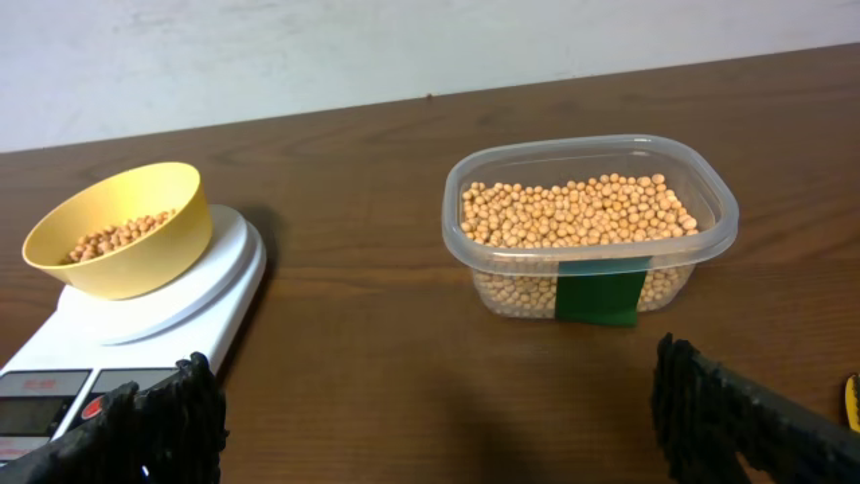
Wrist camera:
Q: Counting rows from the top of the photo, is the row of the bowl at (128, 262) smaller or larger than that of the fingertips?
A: smaller
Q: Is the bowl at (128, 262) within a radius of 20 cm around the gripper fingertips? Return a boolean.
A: false
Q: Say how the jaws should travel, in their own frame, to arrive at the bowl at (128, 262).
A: 18.7 cm to the left, then 5.4 cm down, then 16.7 cm forward
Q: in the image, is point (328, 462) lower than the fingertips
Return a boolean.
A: true
